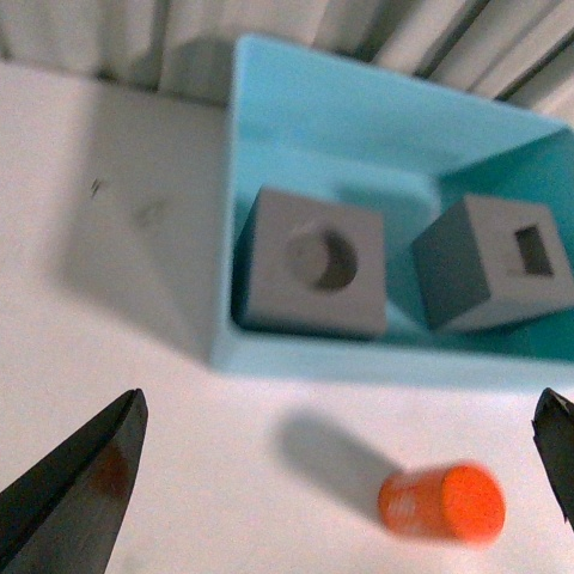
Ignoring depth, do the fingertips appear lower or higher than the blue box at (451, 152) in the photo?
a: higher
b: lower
b: lower
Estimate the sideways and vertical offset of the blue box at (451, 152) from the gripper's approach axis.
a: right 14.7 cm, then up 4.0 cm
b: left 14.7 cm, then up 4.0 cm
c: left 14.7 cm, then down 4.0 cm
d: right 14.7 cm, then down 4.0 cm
d: right 14.7 cm, then down 4.0 cm
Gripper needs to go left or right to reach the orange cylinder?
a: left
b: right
b: right
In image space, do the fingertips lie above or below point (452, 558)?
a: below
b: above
b: above
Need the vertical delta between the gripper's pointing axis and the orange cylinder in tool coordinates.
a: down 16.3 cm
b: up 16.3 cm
a: down 16.3 cm
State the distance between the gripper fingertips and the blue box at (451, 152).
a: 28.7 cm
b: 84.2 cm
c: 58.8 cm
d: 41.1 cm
d: 41.1 cm
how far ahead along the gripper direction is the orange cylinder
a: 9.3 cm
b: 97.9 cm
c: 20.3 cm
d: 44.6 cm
a: 9.3 cm
